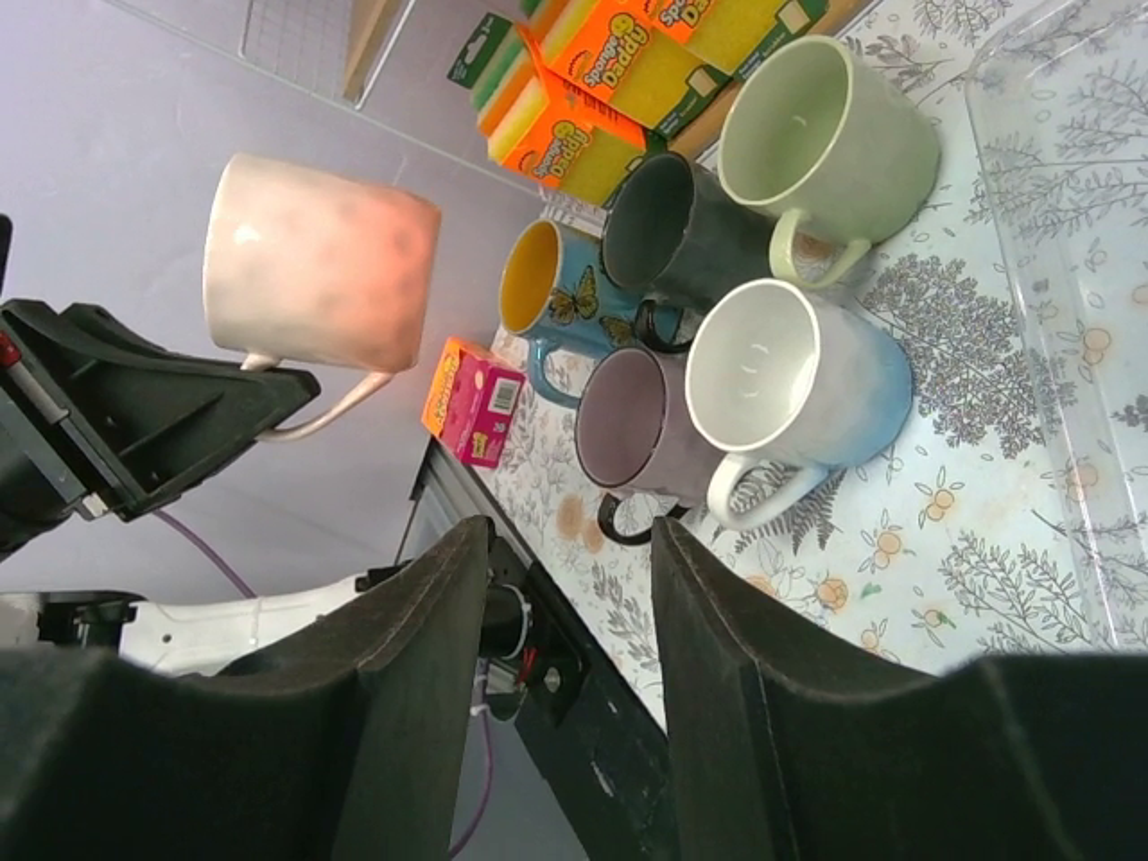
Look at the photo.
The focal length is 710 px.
Between the cream mug @ (316, 259) and the pale green mug @ (838, 156), what's the distance?
245 millimetres
How wide does the hand have to open to take the pale green mug @ (838, 156)?
115 millimetres
dist the dark mug @ (623, 443) to the blue-grey mug @ (560, 304)?
105 millimetres
